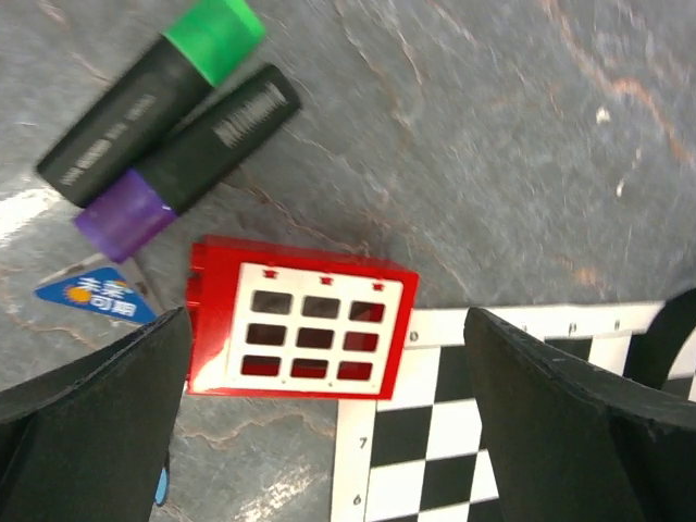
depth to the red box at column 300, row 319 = 20.0 centimetres
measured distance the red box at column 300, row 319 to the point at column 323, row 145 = 8.3 centimetres
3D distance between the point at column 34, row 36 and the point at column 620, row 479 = 22.6 centimetres
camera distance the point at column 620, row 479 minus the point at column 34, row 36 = -10.4 centimetres
